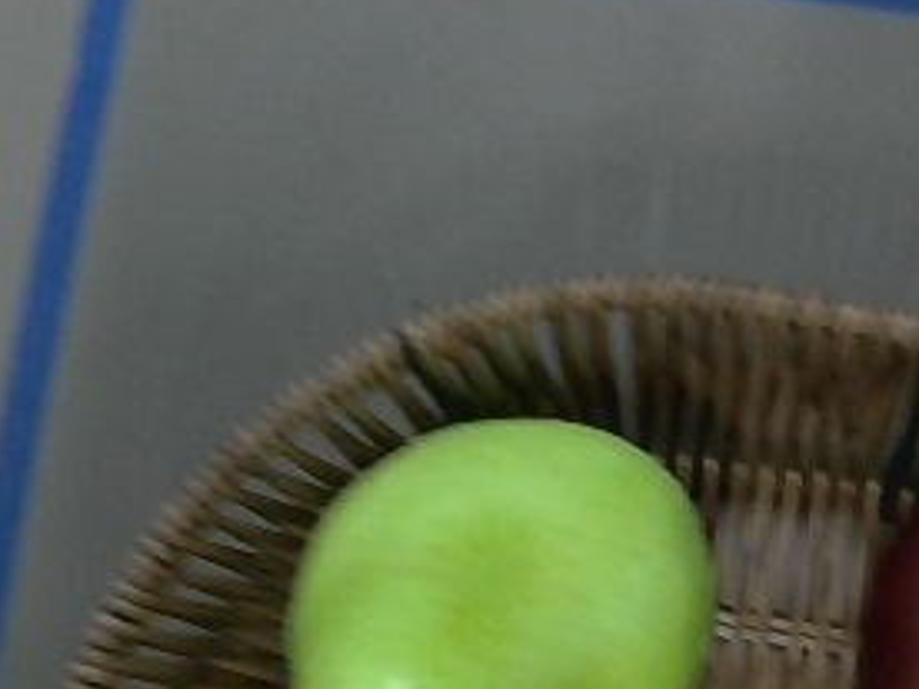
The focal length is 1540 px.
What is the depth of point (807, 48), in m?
0.312
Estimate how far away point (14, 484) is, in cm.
31.5
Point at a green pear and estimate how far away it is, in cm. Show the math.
Pixel: (501, 594)
Opposite edges: (284, 630), (712, 603)
Apparent size = √((712 − 284)² + (630 − 603)²) = 429 px
Actual size ≈ 7.0 cm
Distance = focal length × actual size / apparent size = 1540 × 7.0 / 429 = 25.1 cm
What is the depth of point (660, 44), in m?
0.314
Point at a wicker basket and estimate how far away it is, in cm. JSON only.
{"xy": [797, 411], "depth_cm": 27.9}
